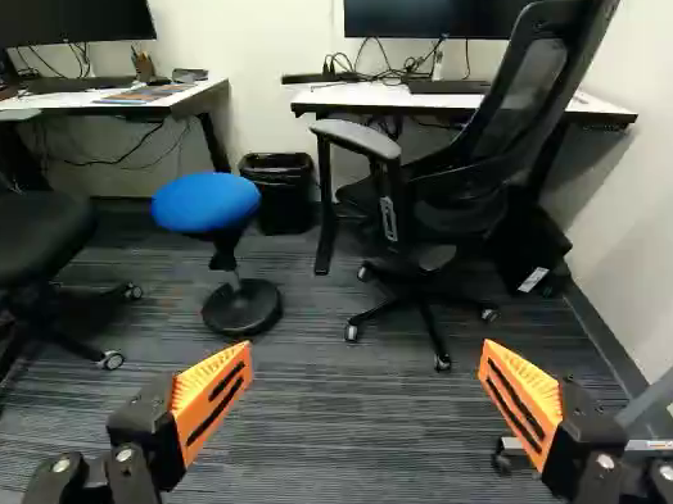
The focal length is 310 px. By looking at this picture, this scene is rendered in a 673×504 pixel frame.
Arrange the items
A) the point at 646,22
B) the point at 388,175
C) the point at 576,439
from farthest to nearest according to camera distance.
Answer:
the point at 646,22 > the point at 388,175 > the point at 576,439

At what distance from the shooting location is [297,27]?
1.488 meters

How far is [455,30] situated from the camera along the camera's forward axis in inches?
47.12

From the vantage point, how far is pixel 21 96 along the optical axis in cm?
138.1

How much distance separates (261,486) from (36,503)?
93.7 centimetres

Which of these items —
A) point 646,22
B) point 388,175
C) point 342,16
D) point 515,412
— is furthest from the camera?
point 342,16

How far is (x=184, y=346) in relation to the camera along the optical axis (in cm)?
122.0

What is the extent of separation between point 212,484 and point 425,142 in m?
1.701

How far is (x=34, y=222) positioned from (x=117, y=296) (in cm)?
55.0

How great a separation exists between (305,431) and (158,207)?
0.806 metres

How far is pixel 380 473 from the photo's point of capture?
0.812 meters

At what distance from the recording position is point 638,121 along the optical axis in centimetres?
103.9

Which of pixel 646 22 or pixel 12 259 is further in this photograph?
pixel 646 22

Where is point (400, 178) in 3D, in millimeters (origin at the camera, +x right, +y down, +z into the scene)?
(156, -178, 755)

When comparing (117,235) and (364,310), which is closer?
(364,310)

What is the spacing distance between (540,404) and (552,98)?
746 millimetres

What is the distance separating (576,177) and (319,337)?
1361mm

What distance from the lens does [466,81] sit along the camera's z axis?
136.6 centimetres

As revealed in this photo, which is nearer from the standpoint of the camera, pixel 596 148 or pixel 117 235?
pixel 596 148

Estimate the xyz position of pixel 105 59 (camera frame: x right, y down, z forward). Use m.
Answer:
(-1.106, -0.924, 1.617)

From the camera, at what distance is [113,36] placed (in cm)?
142.8

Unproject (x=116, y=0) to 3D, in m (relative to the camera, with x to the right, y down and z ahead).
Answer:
(-0.877, -1.004, 1.347)

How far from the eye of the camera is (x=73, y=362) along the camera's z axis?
117.7 centimetres
